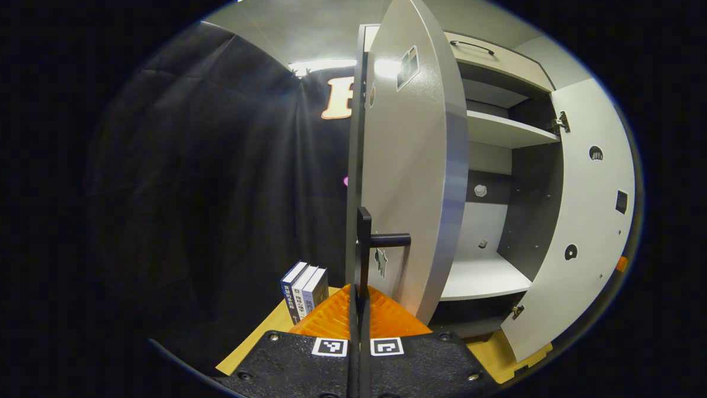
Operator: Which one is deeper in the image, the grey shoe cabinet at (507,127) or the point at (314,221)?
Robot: point at (314,221)
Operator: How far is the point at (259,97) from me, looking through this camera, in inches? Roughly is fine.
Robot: 25
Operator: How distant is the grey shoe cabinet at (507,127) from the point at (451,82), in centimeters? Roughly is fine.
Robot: 36
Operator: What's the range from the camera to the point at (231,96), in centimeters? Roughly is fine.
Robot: 49
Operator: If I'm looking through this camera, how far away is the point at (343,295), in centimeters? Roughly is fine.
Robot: 12
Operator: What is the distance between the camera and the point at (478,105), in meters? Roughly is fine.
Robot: 0.46
